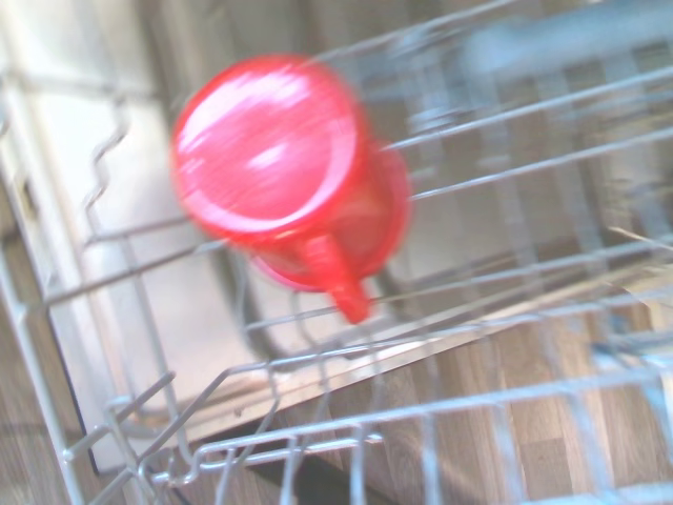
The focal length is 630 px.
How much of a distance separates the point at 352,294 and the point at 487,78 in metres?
0.151

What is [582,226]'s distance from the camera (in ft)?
1.411

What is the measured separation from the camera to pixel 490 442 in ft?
3.229

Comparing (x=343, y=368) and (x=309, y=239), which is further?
(x=343, y=368)

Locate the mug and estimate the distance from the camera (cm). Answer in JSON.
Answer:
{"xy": [282, 174], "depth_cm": 24.7}

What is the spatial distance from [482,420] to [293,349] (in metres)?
0.594

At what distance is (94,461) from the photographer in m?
0.487

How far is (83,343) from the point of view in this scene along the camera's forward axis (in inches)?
18.42

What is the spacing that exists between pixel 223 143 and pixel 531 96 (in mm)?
174

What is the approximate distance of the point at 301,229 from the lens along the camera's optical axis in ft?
0.806

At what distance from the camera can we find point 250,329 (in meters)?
0.468

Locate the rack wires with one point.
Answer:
(472, 399)

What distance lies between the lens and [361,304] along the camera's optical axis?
259 mm

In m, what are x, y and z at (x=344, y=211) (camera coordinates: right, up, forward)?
(0.000, 0.018, 0.254)

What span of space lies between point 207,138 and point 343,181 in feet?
0.194

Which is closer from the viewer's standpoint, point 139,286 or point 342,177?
point 342,177

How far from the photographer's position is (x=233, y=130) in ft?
0.827

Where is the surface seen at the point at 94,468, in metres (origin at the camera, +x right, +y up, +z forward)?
(-0.192, -0.163, 0.487)
